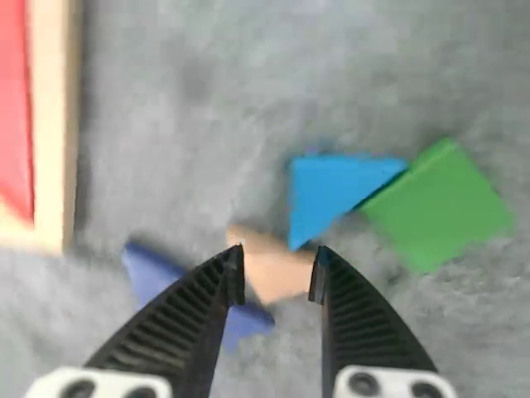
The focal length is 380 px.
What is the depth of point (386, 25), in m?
0.11
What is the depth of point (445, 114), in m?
0.12
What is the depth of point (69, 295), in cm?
14.9
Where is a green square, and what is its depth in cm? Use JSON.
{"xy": [435, 203], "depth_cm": 11.9}
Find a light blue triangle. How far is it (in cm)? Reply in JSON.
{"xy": [331, 195], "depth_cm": 11.8}
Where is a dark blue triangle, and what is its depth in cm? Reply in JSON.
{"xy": [153, 274], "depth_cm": 13.5}
